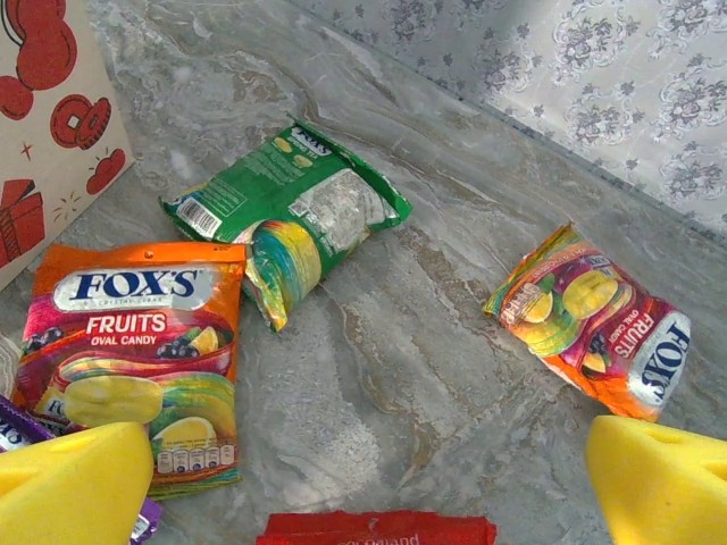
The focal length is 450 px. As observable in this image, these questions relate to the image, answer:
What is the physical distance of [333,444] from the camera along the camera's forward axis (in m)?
0.291

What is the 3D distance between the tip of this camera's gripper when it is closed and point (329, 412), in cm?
21.7

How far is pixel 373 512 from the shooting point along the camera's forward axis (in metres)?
0.263

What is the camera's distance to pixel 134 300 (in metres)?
0.275

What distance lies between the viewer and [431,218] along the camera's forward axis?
1.313ft

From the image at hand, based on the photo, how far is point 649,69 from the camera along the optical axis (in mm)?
408

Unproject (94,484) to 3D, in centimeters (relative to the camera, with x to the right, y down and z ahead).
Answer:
(-4.7, 3.7, 7.6)

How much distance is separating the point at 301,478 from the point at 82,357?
0.490ft

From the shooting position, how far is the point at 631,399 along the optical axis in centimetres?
31.6

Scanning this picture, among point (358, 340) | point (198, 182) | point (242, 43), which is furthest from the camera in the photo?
point (242, 43)

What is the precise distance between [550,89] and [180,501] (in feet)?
1.615

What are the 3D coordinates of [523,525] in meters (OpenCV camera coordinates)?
(0.105, 0.168, 0.293)

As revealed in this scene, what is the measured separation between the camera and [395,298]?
13.93 inches

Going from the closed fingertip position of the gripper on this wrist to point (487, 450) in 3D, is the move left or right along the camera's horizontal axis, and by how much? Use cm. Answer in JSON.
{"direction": "right", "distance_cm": 8.6}

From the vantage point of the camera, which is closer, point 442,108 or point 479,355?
point 479,355

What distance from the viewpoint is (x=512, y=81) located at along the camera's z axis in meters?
0.476

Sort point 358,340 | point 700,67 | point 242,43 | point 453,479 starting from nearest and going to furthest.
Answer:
point 453,479, point 358,340, point 700,67, point 242,43

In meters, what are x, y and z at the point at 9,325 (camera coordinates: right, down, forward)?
(-0.228, 0.034, 0.282)

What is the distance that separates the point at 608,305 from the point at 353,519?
0.813ft

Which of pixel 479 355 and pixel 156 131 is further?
pixel 156 131

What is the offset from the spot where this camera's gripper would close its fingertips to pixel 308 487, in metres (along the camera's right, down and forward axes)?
(-0.036, 0.099, 0.182)

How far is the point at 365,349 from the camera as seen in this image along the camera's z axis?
32.8cm

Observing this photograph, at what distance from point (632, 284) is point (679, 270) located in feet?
0.414

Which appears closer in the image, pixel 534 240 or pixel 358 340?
pixel 358 340

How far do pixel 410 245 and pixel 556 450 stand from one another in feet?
0.631

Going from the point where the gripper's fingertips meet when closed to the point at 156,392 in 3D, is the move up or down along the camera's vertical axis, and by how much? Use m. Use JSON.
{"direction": "down", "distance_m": 0.034}

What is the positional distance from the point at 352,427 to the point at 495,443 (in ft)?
0.342
